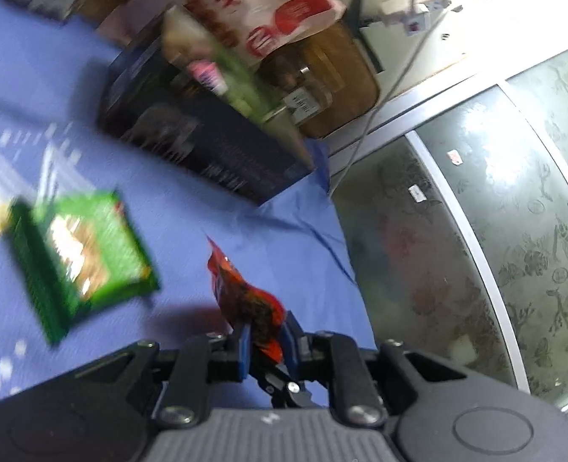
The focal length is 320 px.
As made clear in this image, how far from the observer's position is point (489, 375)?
474mm

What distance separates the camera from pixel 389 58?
0.55 metres

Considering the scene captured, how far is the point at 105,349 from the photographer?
13.4 centimetres

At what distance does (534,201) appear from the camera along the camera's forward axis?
0.49 m

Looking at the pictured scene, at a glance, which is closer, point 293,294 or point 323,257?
point 293,294

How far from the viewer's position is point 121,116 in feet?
0.66

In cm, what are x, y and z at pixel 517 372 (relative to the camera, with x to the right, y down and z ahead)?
(46.0, 26.4, 44.3)

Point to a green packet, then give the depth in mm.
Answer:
(80,252), 130 mm

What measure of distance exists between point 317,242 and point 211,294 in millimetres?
275

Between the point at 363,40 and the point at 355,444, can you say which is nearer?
the point at 355,444

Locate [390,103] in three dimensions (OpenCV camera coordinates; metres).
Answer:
(0.248, -0.299, 0.664)

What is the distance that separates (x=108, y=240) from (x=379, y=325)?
585 mm

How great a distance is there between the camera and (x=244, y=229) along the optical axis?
313mm

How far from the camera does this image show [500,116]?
546 millimetres

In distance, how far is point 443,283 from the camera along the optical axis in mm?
566

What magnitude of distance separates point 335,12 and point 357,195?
1.333 ft

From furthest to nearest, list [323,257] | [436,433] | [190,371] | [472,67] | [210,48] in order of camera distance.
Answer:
[472,67]
[323,257]
[210,48]
[190,371]
[436,433]

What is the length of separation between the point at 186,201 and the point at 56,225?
13.3 cm
